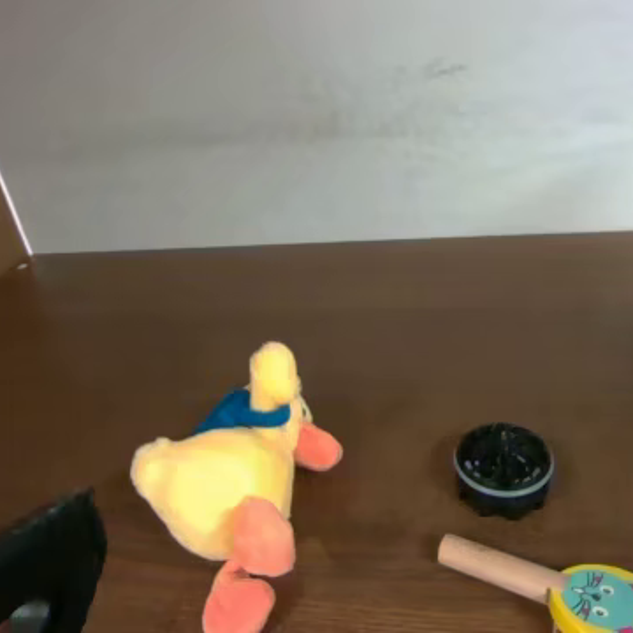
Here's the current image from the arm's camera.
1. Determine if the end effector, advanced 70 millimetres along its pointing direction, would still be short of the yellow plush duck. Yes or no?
Yes
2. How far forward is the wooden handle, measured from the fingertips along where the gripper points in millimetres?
About 107 millimetres
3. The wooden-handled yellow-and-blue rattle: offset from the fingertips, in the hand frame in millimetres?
93 millimetres to the right, 138 millimetres down, 90 millimetres forward
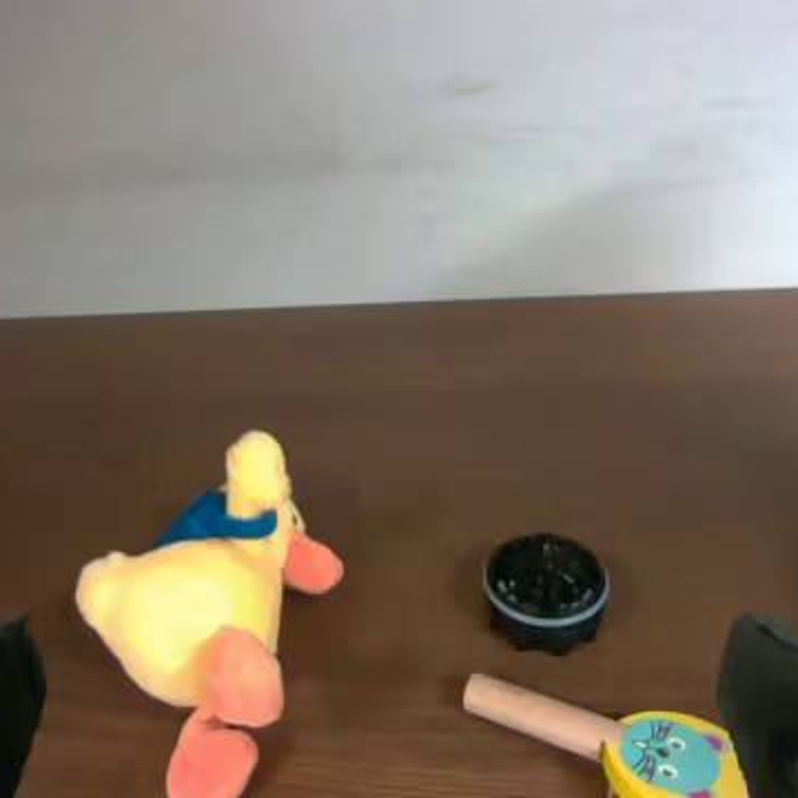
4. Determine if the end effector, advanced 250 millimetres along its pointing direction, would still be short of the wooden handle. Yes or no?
No
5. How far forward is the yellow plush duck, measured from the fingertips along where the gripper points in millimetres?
About 135 millimetres
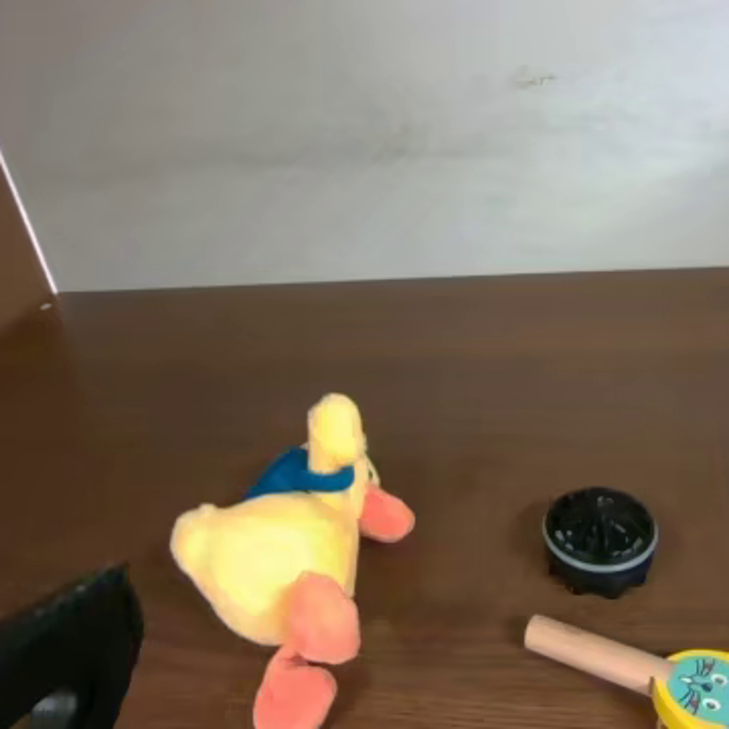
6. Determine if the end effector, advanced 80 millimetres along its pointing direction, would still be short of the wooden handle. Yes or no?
Yes
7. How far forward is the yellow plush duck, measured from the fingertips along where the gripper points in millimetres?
About 135 millimetres
